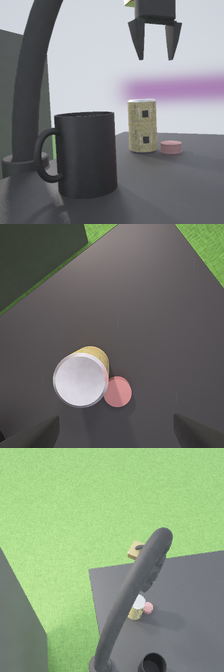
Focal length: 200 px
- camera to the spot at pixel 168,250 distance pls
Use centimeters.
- 36 cm
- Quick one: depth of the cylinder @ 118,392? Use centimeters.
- 34 cm
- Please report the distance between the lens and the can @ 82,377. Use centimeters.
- 24 cm
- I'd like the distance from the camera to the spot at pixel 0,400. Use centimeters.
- 36 cm
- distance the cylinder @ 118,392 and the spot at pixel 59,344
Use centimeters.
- 13 cm
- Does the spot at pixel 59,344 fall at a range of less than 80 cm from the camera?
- yep
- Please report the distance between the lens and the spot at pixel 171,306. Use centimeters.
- 36 cm
